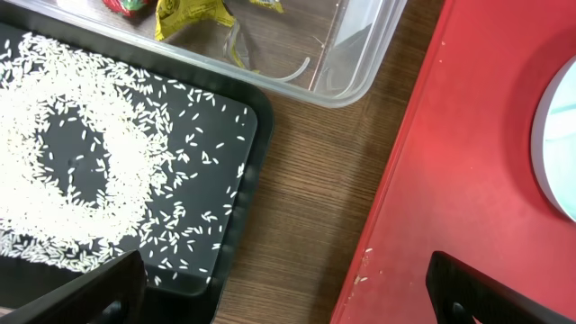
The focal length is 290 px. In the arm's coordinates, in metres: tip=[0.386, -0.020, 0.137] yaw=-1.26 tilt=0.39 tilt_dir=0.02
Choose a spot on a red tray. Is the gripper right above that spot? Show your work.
Red tray: pixel (461, 203)
Where the gripper would land: (266, 189)
Gap right in the picture ≈ 0.175 m
Gap up in the picture ≈ -0.015 m
Picture right, in the arm's axes = (cos(yaw), sin(yaw)) = (cos(-1.26), sin(-1.26)) = (0.306, -0.952)
Picture up, in the arm's axes = (-sin(yaw), cos(yaw)) = (0.952, 0.306)
Move = gap right × picture right + gap up × picture up = 0.175 × (0.306, -0.952) + (-0.015) × (0.952, 0.306) = (0.039, -0.171) m
Target = tip + move = (0.386, -0.020) + (0.039, -0.171) = (0.425, -0.191) m
Distance to move = √(0.039² + (-0.171)²) = 0.175 m
Lined up (within 0.02 m)? 0.175 ≥ 0.02, so no
